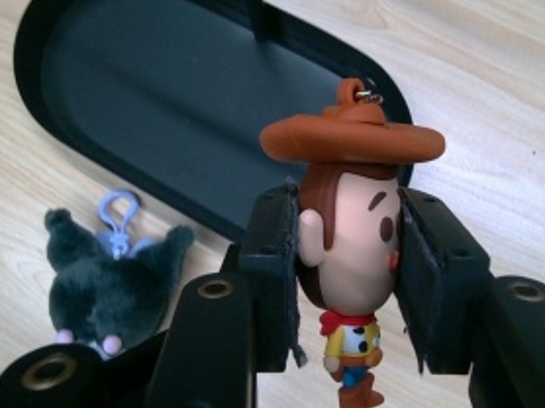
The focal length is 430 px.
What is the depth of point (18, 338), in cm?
30.0
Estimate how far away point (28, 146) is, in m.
0.320
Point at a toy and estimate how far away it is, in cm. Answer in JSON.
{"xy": [116, 277], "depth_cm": 25.9}
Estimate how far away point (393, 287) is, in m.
0.100
